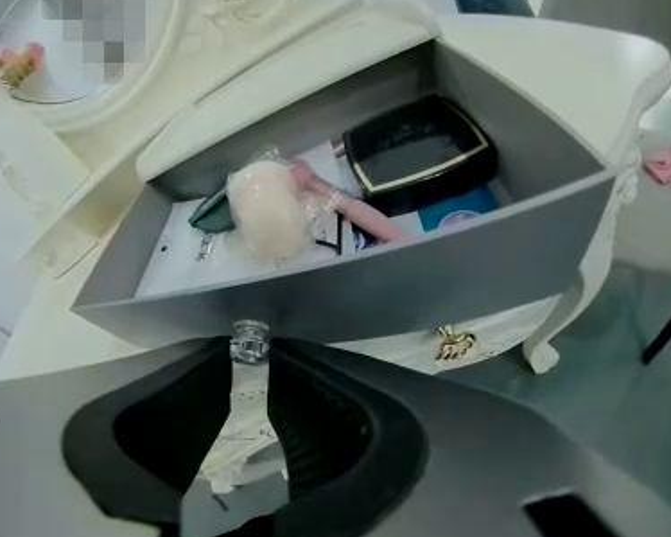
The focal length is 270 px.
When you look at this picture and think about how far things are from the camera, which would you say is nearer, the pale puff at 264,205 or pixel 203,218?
pale puff at 264,205
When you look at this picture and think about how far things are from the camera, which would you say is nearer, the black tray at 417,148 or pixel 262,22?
black tray at 417,148
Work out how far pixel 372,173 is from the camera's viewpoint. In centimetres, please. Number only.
13.6
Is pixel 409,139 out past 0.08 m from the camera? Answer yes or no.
yes
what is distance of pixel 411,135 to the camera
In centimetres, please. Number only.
14.1
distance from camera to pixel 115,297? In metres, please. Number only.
0.148
